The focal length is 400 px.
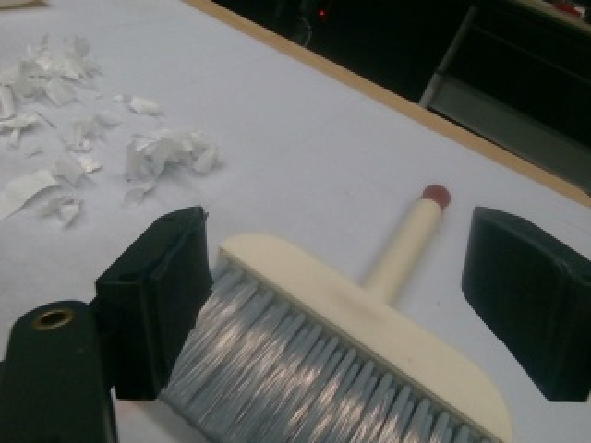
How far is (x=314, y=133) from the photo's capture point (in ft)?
1.183

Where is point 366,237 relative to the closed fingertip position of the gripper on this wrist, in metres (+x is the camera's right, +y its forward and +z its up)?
(0.038, 0.164, -0.004)

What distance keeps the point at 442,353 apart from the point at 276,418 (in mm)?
87

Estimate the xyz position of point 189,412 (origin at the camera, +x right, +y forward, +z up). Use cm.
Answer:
(-4.2, 16.0, -7.6)

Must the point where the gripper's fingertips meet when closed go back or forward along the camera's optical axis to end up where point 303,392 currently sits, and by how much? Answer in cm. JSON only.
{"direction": "forward", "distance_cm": 6.7}

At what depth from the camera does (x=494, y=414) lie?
0.180 meters

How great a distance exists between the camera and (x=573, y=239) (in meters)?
0.348

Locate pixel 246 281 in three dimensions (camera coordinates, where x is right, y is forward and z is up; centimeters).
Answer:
(-2.6, 21.3, -3.2)

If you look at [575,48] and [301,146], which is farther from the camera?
[575,48]

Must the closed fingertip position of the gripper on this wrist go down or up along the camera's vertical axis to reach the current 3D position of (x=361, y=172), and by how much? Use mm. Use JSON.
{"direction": "up", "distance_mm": 47}

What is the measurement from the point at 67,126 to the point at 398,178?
255 millimetres

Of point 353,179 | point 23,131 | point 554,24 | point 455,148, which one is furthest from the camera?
point 554,24

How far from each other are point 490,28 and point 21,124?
154.9 centimetres

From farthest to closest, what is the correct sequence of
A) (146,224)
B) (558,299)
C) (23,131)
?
(23,131) → (146,224) → (558,299)

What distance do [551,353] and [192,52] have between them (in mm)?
426

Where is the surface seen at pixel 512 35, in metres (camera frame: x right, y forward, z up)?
(0.753, 1.366, 0.644)

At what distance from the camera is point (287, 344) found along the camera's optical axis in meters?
0.192

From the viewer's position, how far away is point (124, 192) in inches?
9.71

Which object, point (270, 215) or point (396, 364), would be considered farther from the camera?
point (270, 215)

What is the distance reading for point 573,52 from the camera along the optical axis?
1.297 m

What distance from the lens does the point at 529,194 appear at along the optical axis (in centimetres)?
38.4

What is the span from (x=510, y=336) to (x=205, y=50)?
0.425 metres

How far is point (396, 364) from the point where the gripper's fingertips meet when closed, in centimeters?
10.0

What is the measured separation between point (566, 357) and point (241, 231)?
0.197 m

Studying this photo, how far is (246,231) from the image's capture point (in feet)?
0.819

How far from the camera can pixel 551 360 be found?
0.072 metres

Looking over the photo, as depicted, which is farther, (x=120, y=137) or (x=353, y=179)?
(x=353, y=179)
